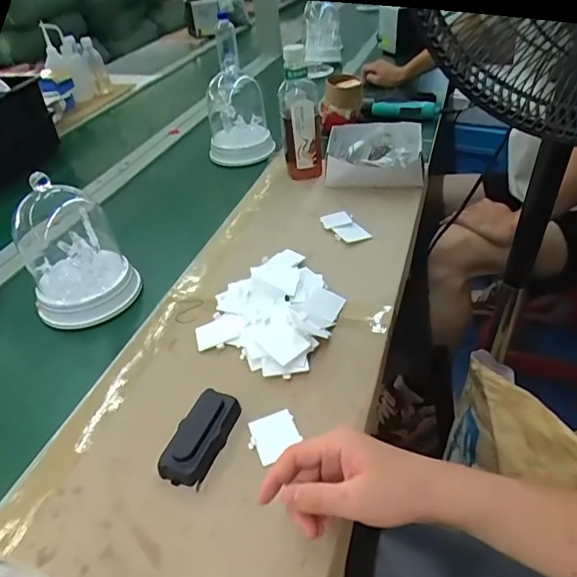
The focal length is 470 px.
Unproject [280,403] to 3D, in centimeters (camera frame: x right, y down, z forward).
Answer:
(-1.0, 13.3, 54.4)

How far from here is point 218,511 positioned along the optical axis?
0.451m

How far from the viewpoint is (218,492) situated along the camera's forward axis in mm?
469

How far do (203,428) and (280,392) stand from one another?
0.101 m

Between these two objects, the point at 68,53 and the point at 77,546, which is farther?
the point at 68,53

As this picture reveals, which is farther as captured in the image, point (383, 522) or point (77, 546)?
point (77, 546)

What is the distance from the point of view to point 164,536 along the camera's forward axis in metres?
0.440

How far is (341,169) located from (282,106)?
0.183m

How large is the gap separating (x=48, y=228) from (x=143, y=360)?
0.224m

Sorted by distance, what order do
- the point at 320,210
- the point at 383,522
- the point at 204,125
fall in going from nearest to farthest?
1. the point at 383,522
2. the point at 320,210
3. the point at 204,125

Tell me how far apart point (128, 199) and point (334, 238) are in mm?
595

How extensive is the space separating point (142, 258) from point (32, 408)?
490 millimetres

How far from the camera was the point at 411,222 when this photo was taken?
94.0cm

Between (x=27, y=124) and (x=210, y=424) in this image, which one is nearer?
(x=210, y=424)

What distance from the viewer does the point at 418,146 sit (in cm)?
98.5

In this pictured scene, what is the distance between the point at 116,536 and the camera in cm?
44.6

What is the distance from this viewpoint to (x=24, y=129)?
1.195m

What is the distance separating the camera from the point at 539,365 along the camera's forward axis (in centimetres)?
133.2

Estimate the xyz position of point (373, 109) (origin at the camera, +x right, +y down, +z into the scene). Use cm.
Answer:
(20.7, -43.7, 115.0)

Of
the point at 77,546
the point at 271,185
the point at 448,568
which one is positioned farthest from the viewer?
the point at 271,185

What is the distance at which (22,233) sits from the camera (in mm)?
642

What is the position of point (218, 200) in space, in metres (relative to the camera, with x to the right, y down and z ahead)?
(-0.175, -0.219, 1.172)

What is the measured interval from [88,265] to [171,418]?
10.82 inches
